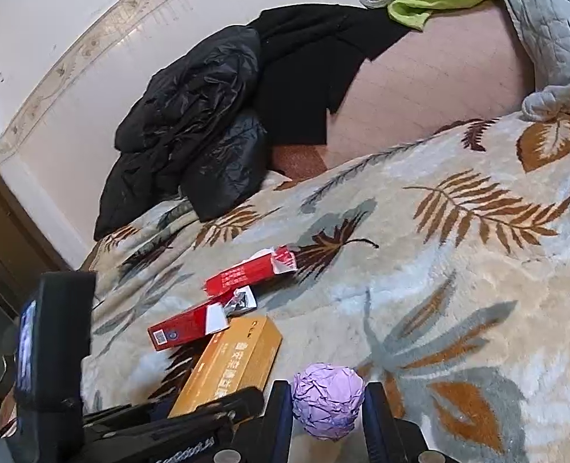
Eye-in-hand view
Estimate the distance between the camera and the spot at pixel (x=369, y=186). [cm] Format: JSON
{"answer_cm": 40.9}

Find the real distance, not the image one, between the spot at pixel (x=369, y=186) and the crumpled purple paper ball at (x=328, y=402). [cm] Format: JSON
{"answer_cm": 33.6}

Compute the depth of the spot at pixel (x=69, y=456) in camera coordinates. [cm] Format: JSON
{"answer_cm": 10.2}

Which object has the greater depth, the crumpled purple paper ball at (x=328, y=402) or the spot at pixel (x=160, y=226)? Format: JSON
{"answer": "spot at pixel (x=160, y=226)"}

